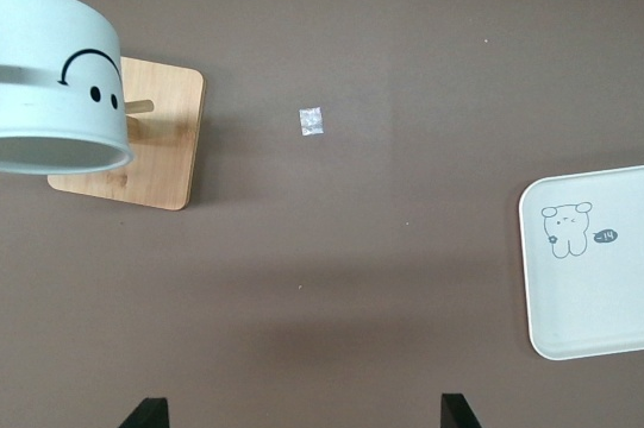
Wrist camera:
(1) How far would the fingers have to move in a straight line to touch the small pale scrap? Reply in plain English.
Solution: I estimate 412 mm.
